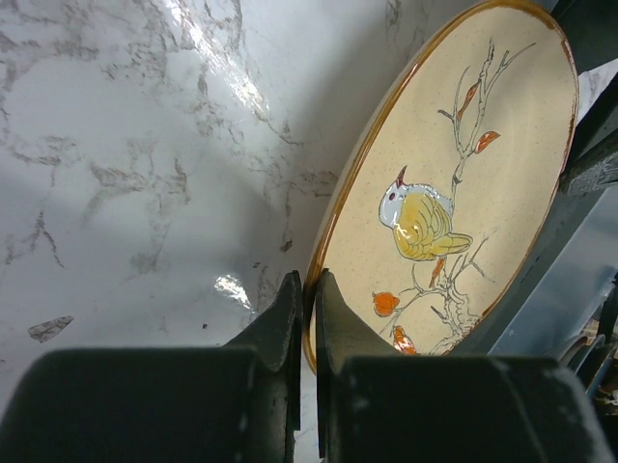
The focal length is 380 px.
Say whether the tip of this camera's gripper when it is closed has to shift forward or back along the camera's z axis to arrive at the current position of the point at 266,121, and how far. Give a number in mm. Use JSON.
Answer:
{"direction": "back", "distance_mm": 23}

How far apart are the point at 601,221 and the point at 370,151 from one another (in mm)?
450

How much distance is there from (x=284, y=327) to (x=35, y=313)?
0.07 metres

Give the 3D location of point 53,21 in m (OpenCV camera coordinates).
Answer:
(-0.058, -0.047, 0.083)

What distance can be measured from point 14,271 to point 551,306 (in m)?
0.55

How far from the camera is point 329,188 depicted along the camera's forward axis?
157 millimetres

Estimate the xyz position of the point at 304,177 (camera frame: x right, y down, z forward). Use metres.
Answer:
(-0.004, -0.021, 0.146)

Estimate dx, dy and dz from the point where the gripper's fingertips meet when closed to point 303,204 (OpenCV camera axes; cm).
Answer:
(-0.3, -3.0, 0.2)

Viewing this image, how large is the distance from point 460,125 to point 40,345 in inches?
7.11

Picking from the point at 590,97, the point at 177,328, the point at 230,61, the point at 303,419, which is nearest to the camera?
the point at 303,419

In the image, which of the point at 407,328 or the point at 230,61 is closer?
the point at 230,61

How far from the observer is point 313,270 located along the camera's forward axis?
135 mm

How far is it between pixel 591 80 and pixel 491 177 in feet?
0.52

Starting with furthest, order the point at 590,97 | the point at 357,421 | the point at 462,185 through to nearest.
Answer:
1. the point at 590,97
2. the point at 462,185
3. the point at 357,421

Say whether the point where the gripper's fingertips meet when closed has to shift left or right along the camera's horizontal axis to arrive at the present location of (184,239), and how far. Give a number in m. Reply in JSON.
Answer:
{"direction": "left", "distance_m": 0.041}

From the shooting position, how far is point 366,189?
0.16 meters

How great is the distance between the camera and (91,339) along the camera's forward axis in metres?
0.12

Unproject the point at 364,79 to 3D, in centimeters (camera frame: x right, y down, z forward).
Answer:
(1.9, -5.9, 14.4)

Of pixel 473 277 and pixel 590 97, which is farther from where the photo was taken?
pixel 590 97

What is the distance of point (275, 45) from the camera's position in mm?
116

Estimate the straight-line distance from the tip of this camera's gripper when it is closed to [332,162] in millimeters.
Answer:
48

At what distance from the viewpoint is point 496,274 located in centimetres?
23.6

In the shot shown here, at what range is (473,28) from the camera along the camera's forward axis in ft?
0.48

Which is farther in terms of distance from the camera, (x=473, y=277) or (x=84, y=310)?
(x=473, y=277)

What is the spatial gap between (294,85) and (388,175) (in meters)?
0.06

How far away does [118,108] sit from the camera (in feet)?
0.32

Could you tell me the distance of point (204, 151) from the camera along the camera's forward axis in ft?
0.38
